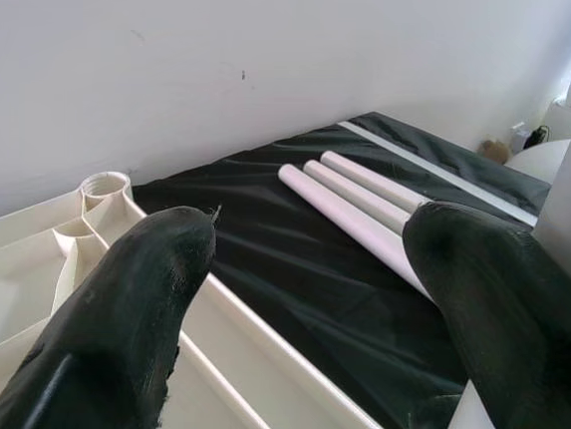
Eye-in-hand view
1. distance camera the spot at pixel [482, 19]
[inches] Format: JSON
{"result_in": 34.1}
2. distance camera the spot at pixel [468, 193]
[inches] Format: JSON
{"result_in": 24.7}
3. distance camera the spot at pixel [206, 34]
[inches] Format: JSON
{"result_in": 19.9}
